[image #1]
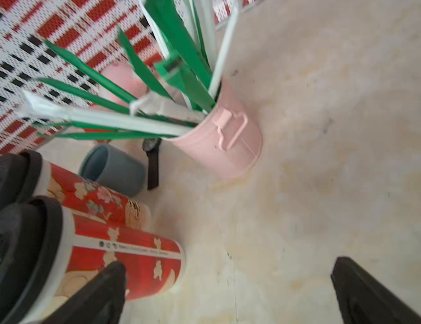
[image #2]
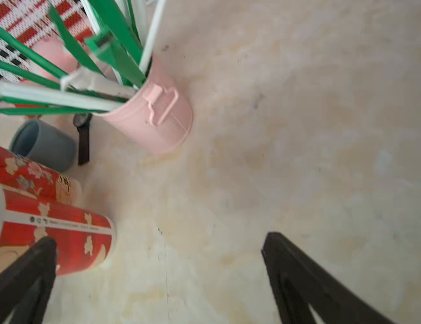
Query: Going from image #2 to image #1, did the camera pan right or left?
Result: Left
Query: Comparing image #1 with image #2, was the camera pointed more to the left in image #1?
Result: Yes
